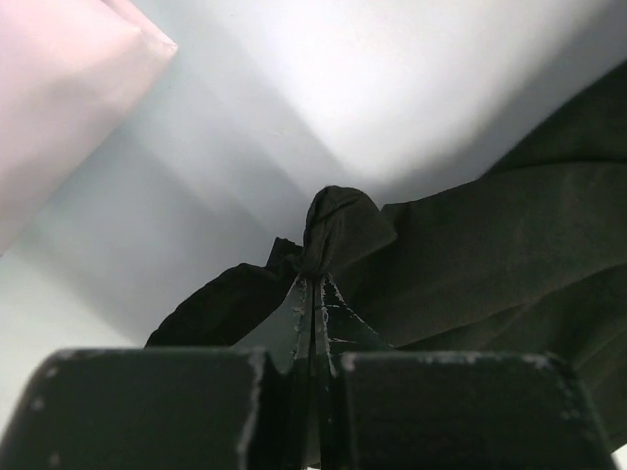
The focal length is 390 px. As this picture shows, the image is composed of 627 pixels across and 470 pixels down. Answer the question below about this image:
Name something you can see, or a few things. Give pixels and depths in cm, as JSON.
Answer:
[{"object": "black cloth", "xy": [340, 228], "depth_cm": 13.5}]

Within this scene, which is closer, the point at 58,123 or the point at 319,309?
the point at 319,309

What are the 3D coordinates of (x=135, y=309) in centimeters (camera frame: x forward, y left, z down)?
(21.2, 9.7, 4.0)

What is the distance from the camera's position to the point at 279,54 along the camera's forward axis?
0.166 metres

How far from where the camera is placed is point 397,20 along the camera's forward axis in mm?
163

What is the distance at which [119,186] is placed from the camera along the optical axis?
0.186 m

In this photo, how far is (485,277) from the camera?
173mm

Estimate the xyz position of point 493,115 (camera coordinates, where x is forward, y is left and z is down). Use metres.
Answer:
(0.180, -0.084, -0.056)

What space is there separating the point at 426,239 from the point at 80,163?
0.160m

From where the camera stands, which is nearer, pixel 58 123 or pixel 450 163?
pixel 58 123

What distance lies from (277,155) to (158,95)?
2.27 inches

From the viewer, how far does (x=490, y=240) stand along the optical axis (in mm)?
172

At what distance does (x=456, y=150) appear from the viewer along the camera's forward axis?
0.610 feet

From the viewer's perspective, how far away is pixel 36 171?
166 millimetres

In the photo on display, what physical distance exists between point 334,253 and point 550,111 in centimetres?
12.9

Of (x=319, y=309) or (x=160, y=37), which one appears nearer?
(x=319, y=309)

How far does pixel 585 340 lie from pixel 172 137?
0.818 ft

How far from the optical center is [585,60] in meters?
0.172
